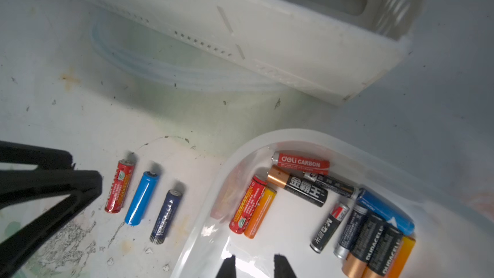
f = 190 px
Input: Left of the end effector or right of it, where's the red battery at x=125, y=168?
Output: Left.
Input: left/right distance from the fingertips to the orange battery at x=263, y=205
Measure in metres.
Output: Right 0.011m.
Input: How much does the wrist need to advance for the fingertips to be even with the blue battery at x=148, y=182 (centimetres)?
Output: About 8.5cm.
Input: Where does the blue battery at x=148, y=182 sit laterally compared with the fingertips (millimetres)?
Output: Left 94mm.
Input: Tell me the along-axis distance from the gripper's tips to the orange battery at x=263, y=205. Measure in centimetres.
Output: About 6.2cm.
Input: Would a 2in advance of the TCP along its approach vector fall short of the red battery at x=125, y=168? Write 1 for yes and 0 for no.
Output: 1
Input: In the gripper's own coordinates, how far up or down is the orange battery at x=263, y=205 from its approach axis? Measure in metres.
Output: Down 0.020m.
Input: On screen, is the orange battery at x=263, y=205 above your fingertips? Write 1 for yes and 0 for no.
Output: 1.
